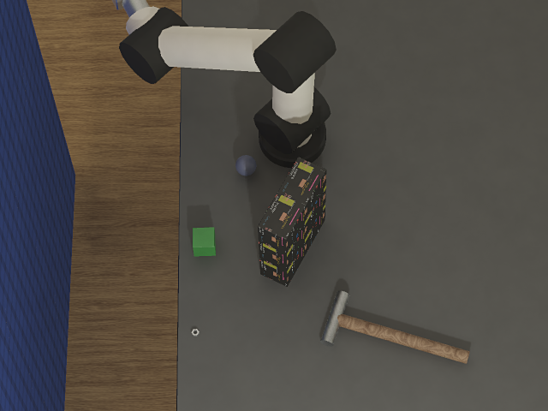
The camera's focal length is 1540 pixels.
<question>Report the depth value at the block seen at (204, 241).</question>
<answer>306 centimeters</answer>
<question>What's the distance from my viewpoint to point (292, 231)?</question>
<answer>289 centimeters</answer>
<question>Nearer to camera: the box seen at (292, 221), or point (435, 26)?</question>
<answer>the box seen at (292, 221)</answer>
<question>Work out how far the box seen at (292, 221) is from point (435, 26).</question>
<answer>69 centimeters</answer>
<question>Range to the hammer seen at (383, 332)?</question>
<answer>299 centimeters</answer>
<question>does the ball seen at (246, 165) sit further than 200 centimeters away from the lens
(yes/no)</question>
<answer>yes</answer>
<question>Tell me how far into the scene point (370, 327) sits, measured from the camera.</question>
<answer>299 centimeters</answer>
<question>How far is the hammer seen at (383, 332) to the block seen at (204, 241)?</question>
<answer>40 centimeters</answer>
